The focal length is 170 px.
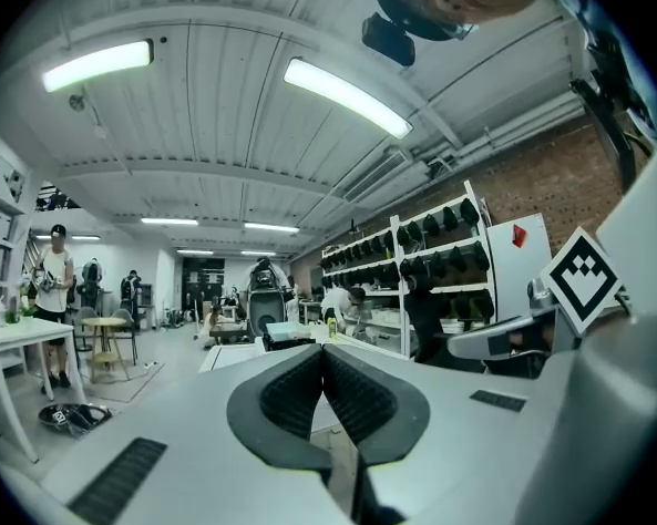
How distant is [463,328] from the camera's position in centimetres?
143.6

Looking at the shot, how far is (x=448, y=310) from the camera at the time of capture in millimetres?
1547

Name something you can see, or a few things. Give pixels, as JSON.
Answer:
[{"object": "distant pan", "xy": [285, 331]}]

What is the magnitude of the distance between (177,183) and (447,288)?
173.68 inches

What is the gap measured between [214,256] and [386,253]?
16.342 ft

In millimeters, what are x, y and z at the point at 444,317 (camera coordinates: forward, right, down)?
(1633, 1311, 613)

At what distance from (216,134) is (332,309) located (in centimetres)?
297.6

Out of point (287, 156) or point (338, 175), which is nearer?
point (287, 156)

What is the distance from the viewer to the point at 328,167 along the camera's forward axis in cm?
254.2

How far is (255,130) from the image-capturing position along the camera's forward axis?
1.645 metres

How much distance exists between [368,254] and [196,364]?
335.7cm

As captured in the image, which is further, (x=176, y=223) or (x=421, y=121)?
(x=176, y=223)

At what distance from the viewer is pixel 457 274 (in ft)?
6.544

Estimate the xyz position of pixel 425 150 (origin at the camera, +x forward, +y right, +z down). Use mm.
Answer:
(1966, 1415, -1615)

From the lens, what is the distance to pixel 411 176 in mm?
2279

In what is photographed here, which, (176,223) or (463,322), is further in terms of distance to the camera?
(176,223)

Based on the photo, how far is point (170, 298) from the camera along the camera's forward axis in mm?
4054

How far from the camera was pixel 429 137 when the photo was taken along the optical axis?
183.7 centimetres
